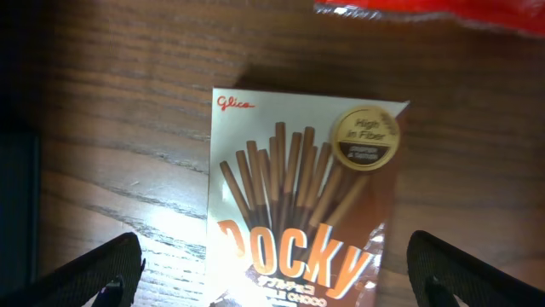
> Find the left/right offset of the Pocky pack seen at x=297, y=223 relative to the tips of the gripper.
Right 1.2 cm.
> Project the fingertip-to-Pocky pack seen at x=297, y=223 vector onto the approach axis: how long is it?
2.2 cm.
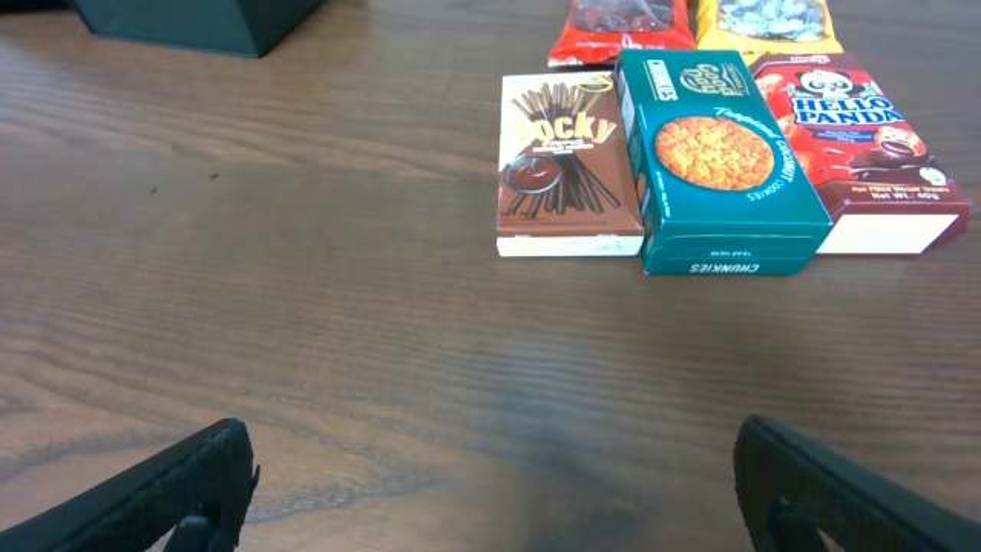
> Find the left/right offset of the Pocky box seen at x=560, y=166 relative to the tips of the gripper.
Right 4.0 cm.
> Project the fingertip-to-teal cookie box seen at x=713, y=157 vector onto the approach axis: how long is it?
18.0 cm.
